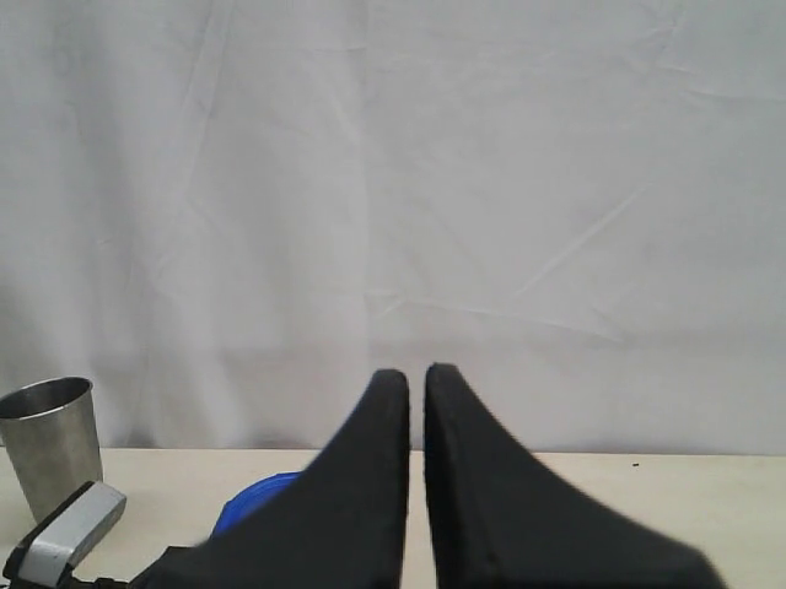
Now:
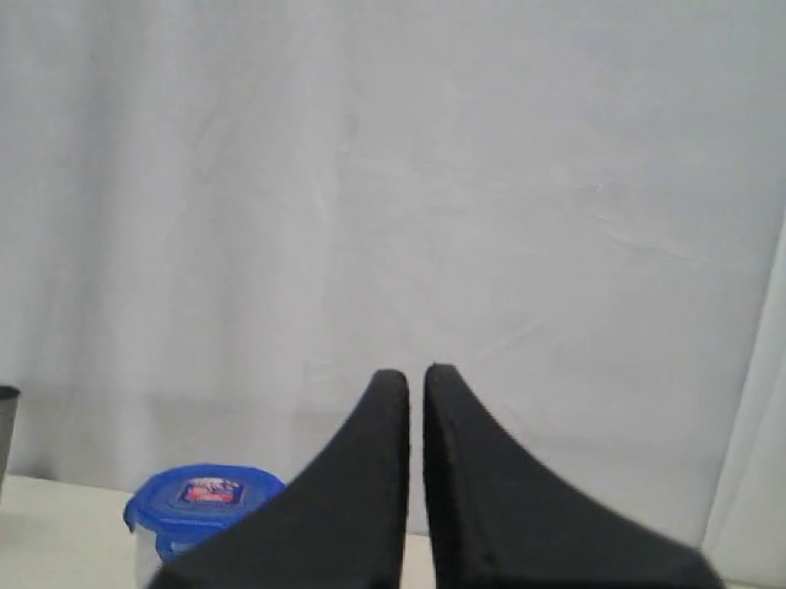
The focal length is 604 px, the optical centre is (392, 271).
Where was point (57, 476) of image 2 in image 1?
[155, 441]
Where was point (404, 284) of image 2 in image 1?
[455, 194]
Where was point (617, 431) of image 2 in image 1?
[720, 312]
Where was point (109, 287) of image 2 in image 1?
[150, 255]
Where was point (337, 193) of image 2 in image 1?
[360, 106]
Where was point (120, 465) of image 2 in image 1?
[210, 422]
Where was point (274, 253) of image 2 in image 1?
[307, 188]
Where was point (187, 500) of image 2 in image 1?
hidden
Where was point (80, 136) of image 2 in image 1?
[73, 100]
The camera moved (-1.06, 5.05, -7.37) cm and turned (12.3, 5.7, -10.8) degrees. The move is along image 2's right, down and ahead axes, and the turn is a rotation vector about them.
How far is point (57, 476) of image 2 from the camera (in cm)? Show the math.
Match in image 1: (155, 441)
Lens distortion: small
Without the rotation = (155, 441) rotated by (-12.3, -5.7, 10.8) degrees = (14, 542)
Disparity in y = 542 - 476 = 66 px
Pixels from centre = 542 - 271 = 271 px
Depth = (focal length × move down - pixels from centre × move ahead) / disparity = (604 × 5.05 - 271 × (-7.37)) / 66 = (3050.2 - (-1997.27)) / 66 = 5047.47 / 66 = 76.5 cm
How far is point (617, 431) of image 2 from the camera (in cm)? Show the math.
Match in image 1: (720, 312)
Lens distortion: small
Without the rotation = (720, 312) rotated by (-12.3, -5.7, 10.8) degrees = (634, 497)
Disparity in y = 497 - 431 = 66 px
Pixels from centre = 497 - 271 = 226 px
Depth = (focal length × move down - pixels from centre × move ahead) / disparity = (604 × 5.05 - 226 × (-7.37)) / 66 = (3050.2 - (-1665.62)) / 66 = 4715.82 / 66 = 71.5 cm
